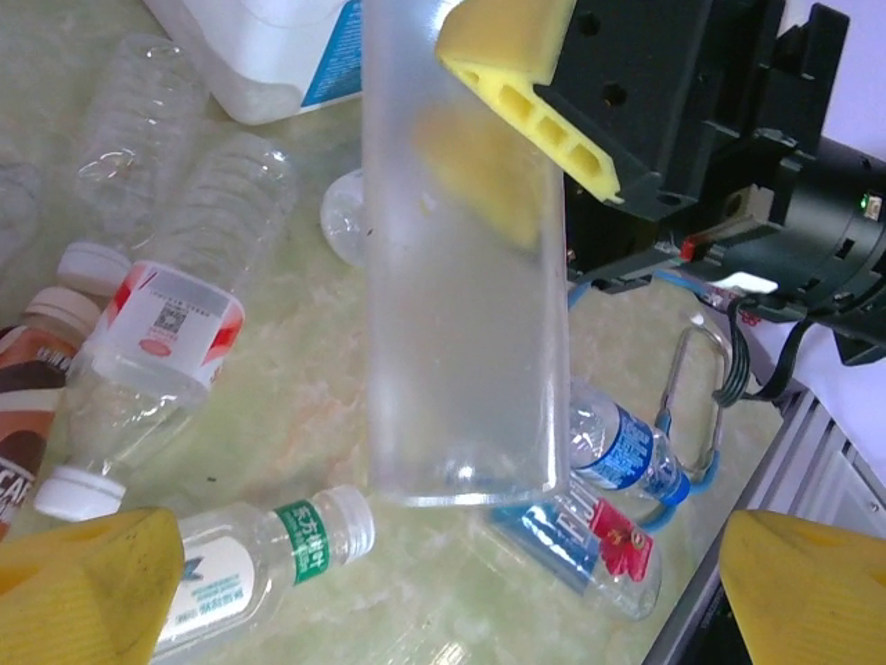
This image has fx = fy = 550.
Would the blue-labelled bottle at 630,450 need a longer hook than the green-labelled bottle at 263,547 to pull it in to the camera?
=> Yes.
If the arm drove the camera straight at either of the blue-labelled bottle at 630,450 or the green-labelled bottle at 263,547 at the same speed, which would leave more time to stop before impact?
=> The blue-labelled bottle.
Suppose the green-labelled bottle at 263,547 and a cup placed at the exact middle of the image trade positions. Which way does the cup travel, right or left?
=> Left.
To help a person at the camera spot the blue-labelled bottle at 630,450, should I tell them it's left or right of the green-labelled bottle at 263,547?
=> Right.
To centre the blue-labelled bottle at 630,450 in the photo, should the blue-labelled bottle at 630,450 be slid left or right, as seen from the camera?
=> Left.
